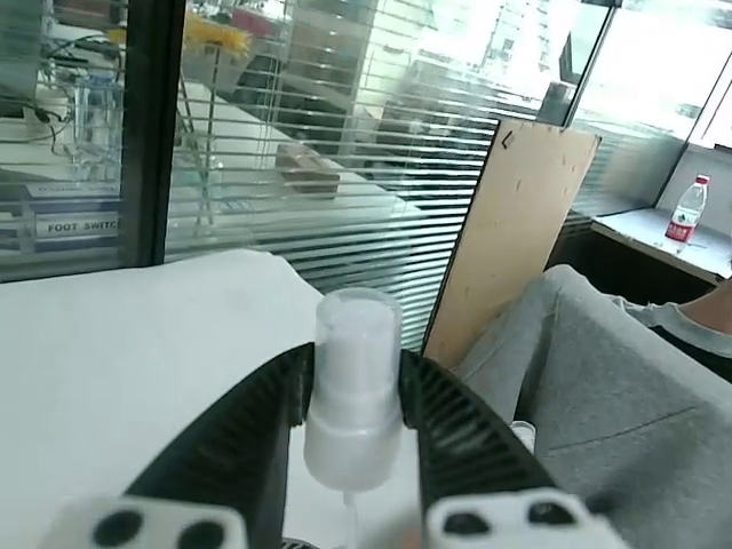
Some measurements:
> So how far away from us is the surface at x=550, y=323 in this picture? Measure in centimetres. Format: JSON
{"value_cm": 48.1}
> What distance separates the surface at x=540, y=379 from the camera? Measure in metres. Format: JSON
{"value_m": 0.500}
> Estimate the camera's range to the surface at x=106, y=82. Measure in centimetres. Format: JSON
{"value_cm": 56.3}
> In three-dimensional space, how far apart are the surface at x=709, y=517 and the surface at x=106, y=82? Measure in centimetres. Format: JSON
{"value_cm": 69.7}
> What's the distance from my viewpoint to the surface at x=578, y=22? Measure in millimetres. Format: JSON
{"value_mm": 960}
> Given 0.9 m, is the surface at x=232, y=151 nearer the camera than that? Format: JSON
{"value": true}
